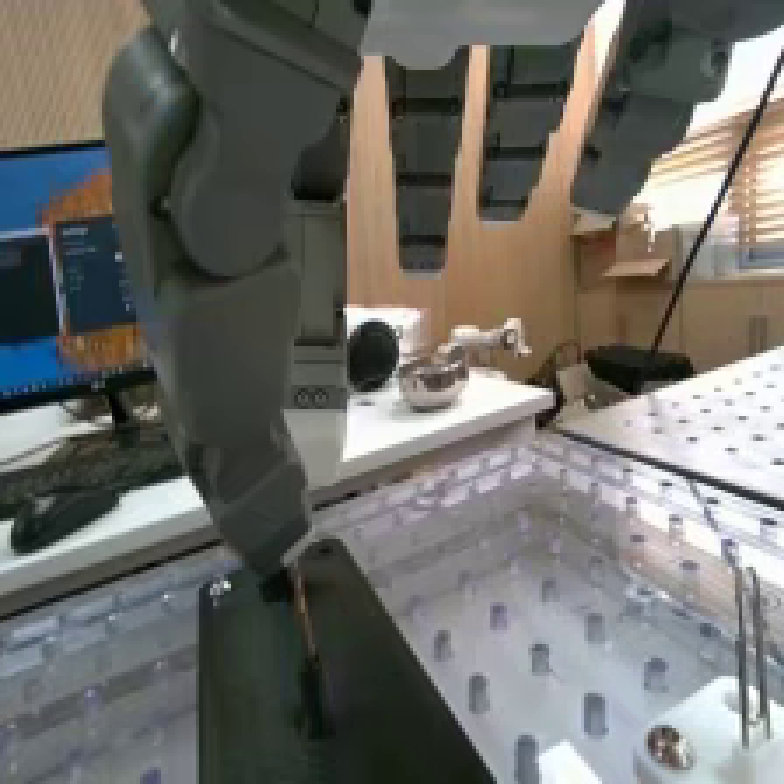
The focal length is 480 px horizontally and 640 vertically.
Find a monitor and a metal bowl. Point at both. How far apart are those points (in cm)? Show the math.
Monitor: pixel (68, 327), depth ≈ 81.2 cm
Metal bowl: pixel (435, 383), depth ≈ 73.1 cm
Gap in the image plane ≈ 62.5 cm
Depth gap = 81.2 - 73.1 = 8.1 cm
Total distance = √(gap in the image plane² + depth gap²) = √(62.5² + 8.1²) = 63.0 cm
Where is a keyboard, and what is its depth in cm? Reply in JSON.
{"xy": [120, 460], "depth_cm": 71.0}
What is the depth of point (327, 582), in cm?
20.7
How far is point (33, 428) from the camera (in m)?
1.090
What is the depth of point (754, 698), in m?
0.124
